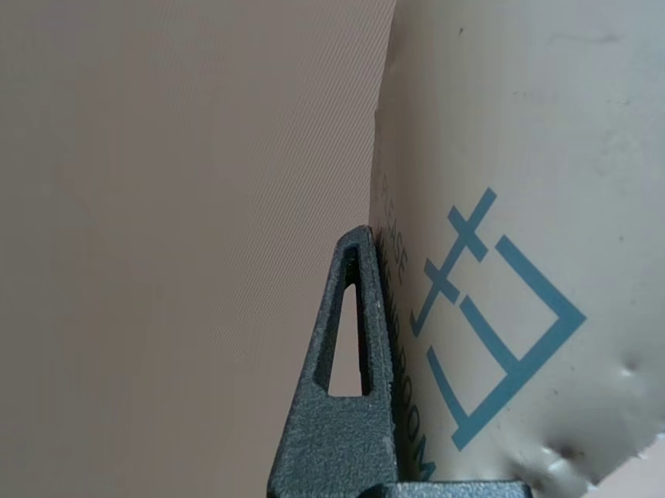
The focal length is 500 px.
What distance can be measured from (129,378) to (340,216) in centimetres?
14.8

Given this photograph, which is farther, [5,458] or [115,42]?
[5,458]

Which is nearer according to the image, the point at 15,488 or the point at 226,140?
the point at 226,140

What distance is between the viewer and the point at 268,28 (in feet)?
0.612

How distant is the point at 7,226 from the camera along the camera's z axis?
0.215m

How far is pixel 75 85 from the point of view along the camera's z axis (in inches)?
7.40

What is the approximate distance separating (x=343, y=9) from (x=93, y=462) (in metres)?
0.295

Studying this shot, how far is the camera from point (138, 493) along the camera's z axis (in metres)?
0.337

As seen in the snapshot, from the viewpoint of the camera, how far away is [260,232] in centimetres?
23.6

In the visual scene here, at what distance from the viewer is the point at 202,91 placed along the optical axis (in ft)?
0.642

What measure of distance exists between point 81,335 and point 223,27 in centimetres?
16.5

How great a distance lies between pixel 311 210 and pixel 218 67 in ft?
0.241

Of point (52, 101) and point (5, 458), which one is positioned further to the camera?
point (5, 458)

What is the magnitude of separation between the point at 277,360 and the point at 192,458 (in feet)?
0.333

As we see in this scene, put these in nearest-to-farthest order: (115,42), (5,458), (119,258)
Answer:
1. (115,42)
2. (119,258)
3. (5,458)

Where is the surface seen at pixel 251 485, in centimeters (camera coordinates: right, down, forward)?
(-5.6, 16.8, 35.3)

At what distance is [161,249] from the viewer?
233 millimetres

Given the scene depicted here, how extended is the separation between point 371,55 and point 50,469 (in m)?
0.303

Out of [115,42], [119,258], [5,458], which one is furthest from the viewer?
[5,458]

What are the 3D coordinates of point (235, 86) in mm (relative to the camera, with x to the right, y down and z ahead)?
(-36, -62, 196)

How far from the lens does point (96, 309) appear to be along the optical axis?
0.808 ft

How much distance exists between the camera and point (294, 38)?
0.190 metres

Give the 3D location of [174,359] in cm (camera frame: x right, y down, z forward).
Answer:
(-8.4, 6.0, 27.4)
